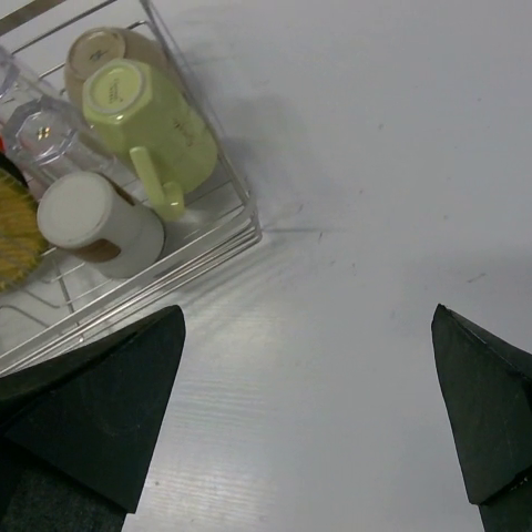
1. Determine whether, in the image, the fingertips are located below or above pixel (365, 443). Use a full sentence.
The fingertips appear above pixel (365, 443) in the image.
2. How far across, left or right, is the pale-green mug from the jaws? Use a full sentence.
Centering the tool tip on the pale-green mug calls for a sideways translation of 134mm to the left.
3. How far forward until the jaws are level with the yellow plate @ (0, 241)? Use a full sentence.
Counting only the direction the gripper points, the yellow plate is ahead of the jaw tips by 194mm.
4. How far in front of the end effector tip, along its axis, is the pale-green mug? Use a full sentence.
In the pointing direction, the distance still to close between the jaws and the pale-green mug is 218mm.
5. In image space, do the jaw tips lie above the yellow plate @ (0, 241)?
No.
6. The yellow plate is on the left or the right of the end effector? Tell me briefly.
The yellow plate is positioned to the gripper's left.
